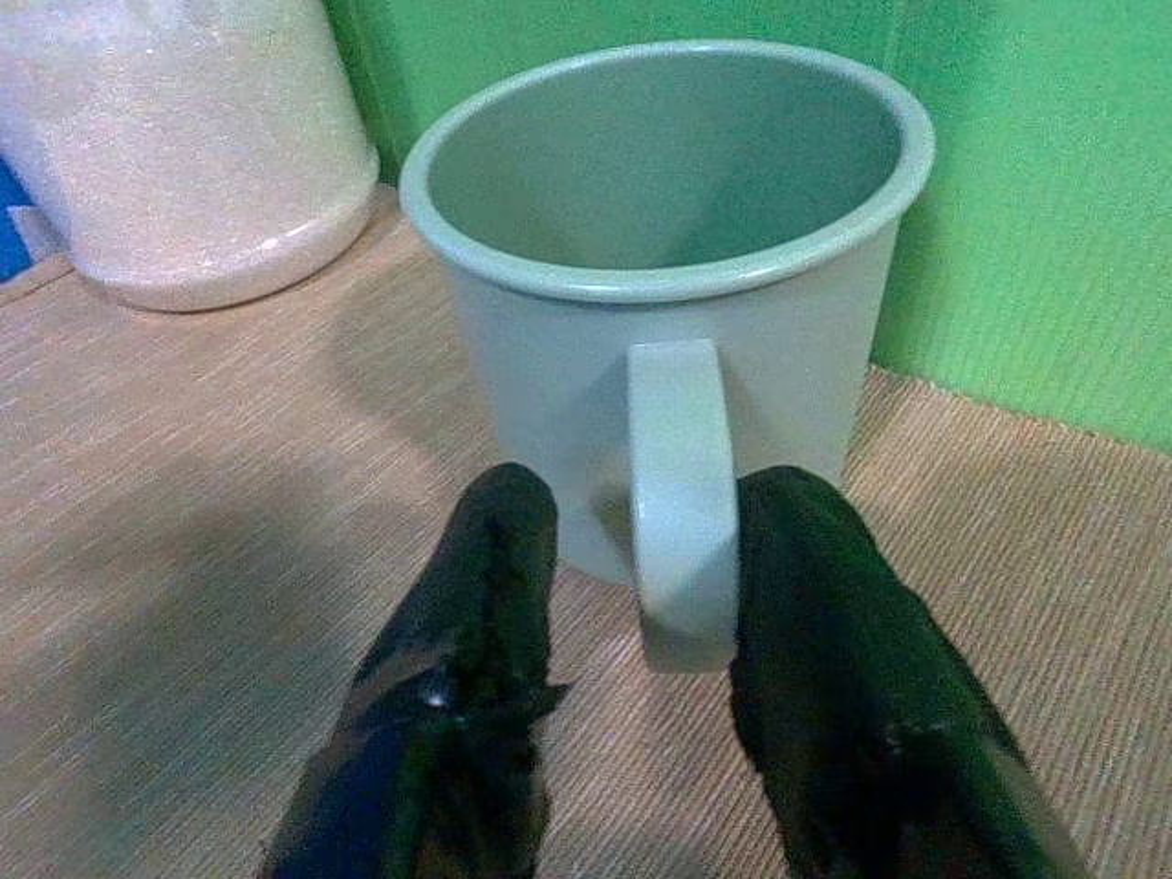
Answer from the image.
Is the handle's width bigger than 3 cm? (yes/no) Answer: No
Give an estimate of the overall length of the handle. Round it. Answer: Best guess, 5 cm.
